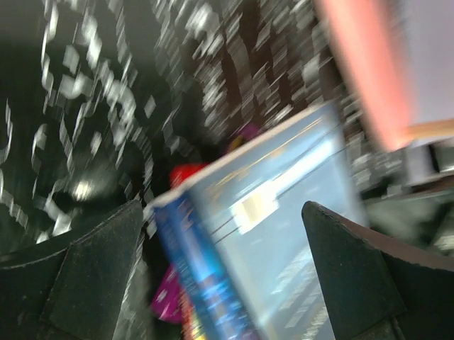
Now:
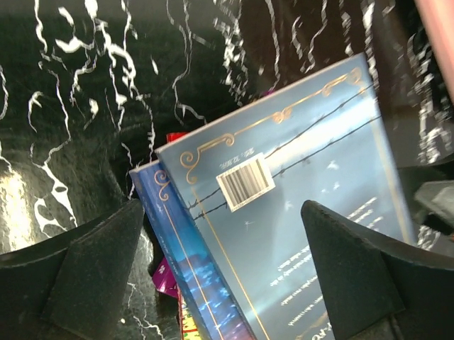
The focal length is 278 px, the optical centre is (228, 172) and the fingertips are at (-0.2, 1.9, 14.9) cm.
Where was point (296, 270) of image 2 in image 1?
[291, 279]
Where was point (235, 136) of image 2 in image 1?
[247, 169]
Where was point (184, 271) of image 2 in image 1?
[202, 291]
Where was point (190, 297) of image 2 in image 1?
[206, 314]
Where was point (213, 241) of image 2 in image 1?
[231, 260]
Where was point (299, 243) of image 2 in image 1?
[291, 256]
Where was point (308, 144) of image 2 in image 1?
[294, 175]
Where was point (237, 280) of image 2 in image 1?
[248, 293]
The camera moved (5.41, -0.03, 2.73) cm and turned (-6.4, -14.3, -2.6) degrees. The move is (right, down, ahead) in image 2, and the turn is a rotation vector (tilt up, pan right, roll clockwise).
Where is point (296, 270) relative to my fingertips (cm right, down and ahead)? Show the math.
Same point in image 1: (291, 279)
Lens distortion: small
Corrected for the turn = (291, 279) rotated by (6.4, 14.3, 2.6) degrees = (361, 257)
Parallax in x = 361 − 296 = 65 px
Pixels from centre = 361 − 228 = 133 px
Depth = (focal length × move right − pixels from centre × move ahead) ÷ parallax = (278 × 5.41 − 133 × 2.73) ÷ 65 = (1503.98 − 363.09) ÷ 65 = 1140.89 ÷ 65 = 17.6 cm
Right of the camera = (x − centre x) × depth ÷ focal length = (296 − 228) × 17.6 ÷ 278 = 4.3 cm
Down from the camera = (y − centre y) × depth ÷ focal length = (270 − 172) × 17.6 ÷ 278 = 6.2 cm
From the fingertips = (right, down, depth) − fingertips = (4.3, 6.2, 17.6) − (-0.2, 1.9, 14.9) = (4.5, 4.3, 2.7) cm
Between the fingers? no
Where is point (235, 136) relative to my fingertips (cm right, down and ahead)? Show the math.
Same point in image 1: (247, 169)
Lens distortion: small
Corrected for the turn = (247, 169) rotated by (6.4, 14.3, 2.6) degrees = (321, 139)
Parallax in x = 321 − 235 = 86 px
Pixels from centre = 321 − 228 = 93 px
Depth = (focal length × move right − pixels from centre × move ahead) ÷ parallax = (278 × 5.41 − 93 × 2.73) ÷ 86 = (1503.98 − 253.89) ÷ 86 = 1250.09 ÷ 86 = 14.5 cm
Right of the camera = (x − centre x) × depth ÷ focal length = (235 − 228) × 14.5 ÷ 278 = 0.4 cm
Down from the camera = (y − centre y) × depth ÷ focal length = (136 − 172) × 14.5 ÷ 278 = -1.9 cm
From the fingertips = (right, down, depth) − fingertips = (0.4, -1.9, 14.5) − (-0.2, 1.9, 14.9) = (0.6, -3.8, -0.4) cm
Between the fingers? no
